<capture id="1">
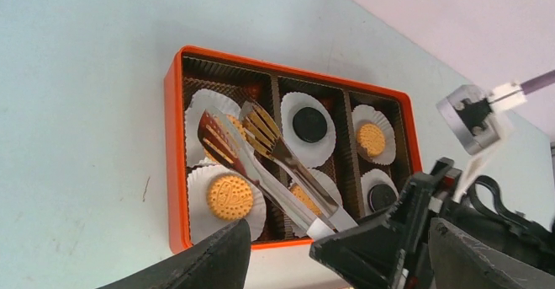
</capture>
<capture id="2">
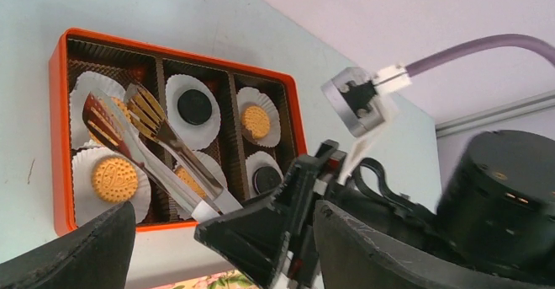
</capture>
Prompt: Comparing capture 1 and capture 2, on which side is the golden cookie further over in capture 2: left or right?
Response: left

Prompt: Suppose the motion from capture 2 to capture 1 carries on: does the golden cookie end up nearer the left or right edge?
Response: right

